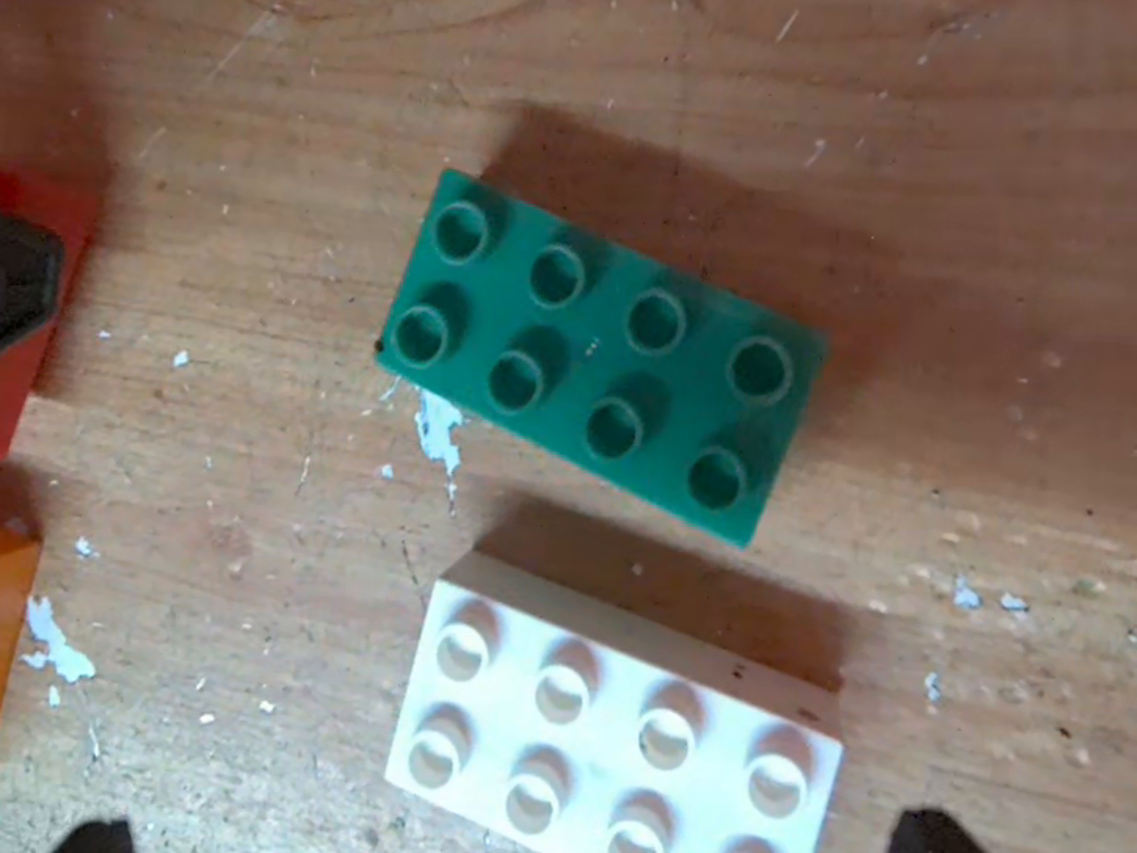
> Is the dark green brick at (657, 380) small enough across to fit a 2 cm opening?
no
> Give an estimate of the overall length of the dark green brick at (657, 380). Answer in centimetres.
6.3 cm
